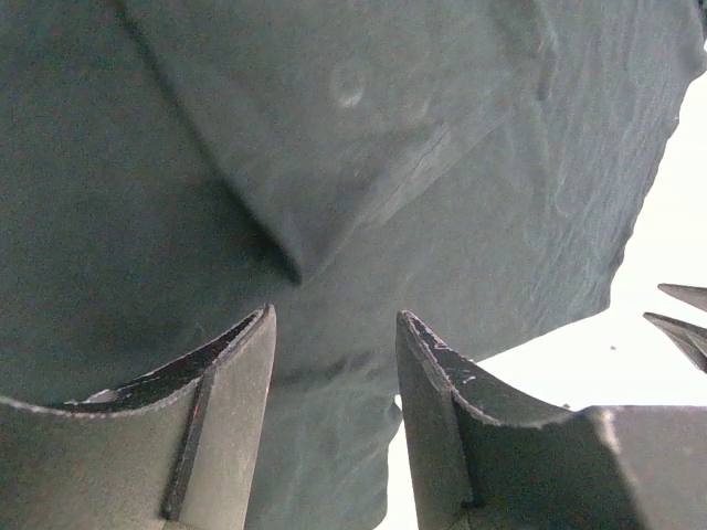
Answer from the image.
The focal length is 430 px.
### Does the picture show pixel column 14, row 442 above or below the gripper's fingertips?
below

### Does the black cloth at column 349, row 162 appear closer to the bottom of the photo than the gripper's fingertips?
no

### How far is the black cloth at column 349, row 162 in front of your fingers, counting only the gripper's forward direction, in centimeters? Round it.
6 centimeters

